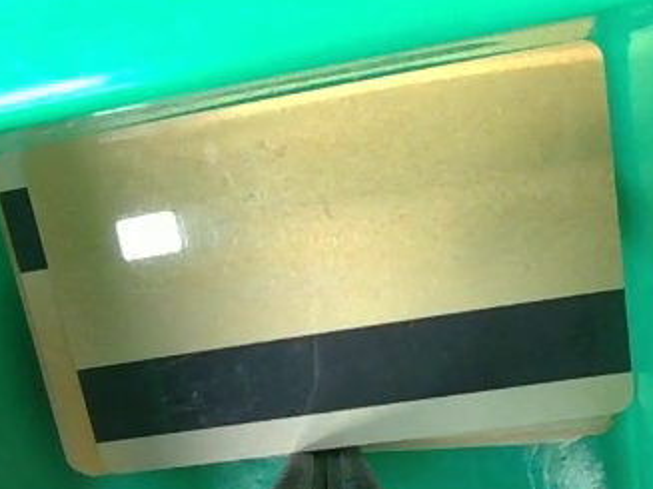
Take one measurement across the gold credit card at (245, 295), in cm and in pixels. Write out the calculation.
Actual span: about 9.3 cm
Edge pixels: (34, 333), (618, 229)
Apparent span = sqrt((618 - 34)^2 + (333 - 229)^2) = 593 px
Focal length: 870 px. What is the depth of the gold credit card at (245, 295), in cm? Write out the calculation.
Distance = focal length * actual span / apparent span = 870 * 9.3 / 593 = 13.6 cm
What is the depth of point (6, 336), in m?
0.145
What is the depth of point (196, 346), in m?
0.140
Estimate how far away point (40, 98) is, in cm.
7.1
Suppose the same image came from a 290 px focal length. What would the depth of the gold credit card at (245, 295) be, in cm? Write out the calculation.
Distance = focal length * actual span / apparent span = 290 * 9.3 / 593 = 4.5 cm
